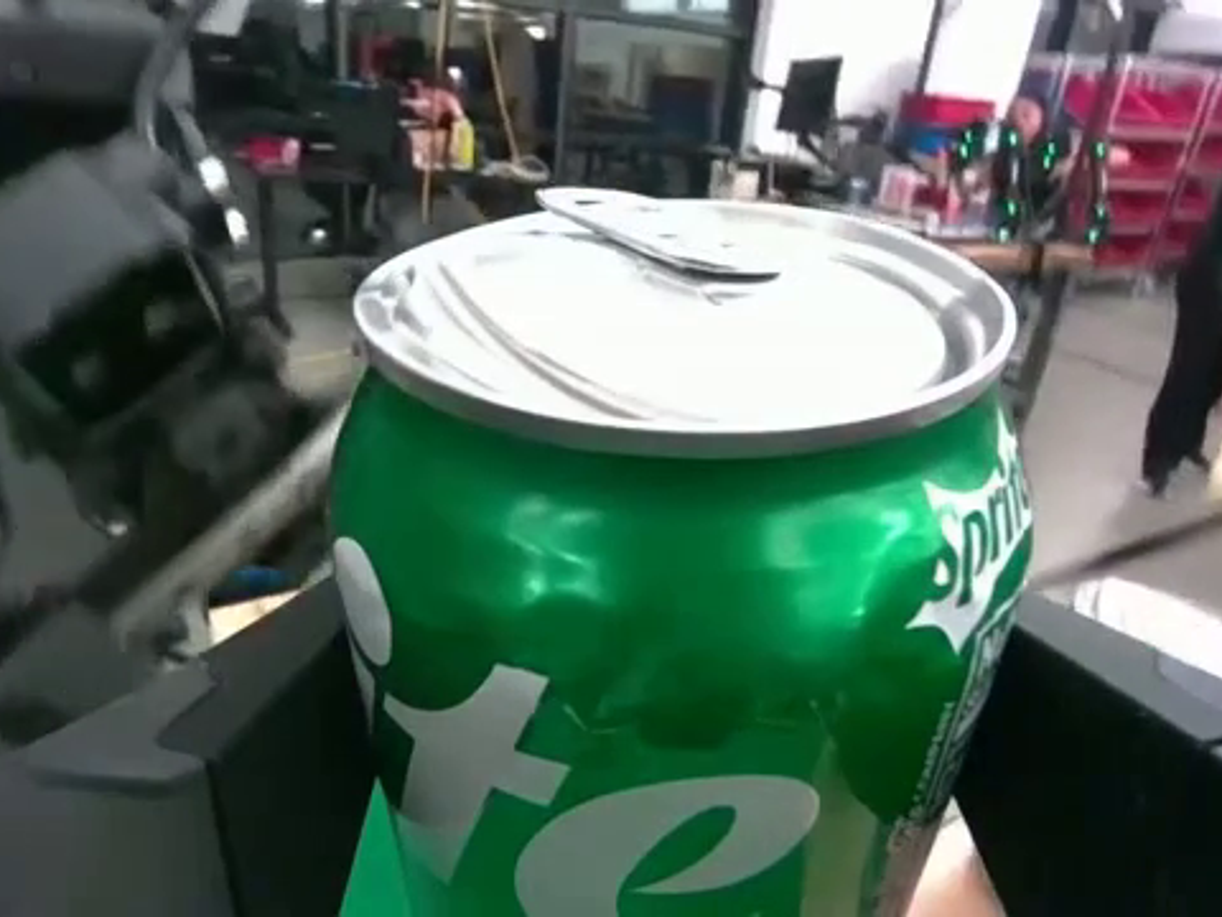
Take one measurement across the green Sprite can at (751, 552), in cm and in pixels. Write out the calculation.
Physical span ~ 6.0 cm
Edge pixels: (334, 552), (1029, 552)
Span in the image = 1029 - 334 = 695 px
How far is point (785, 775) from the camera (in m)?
0.064
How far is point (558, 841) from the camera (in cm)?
6.8
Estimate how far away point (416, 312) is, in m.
0.071
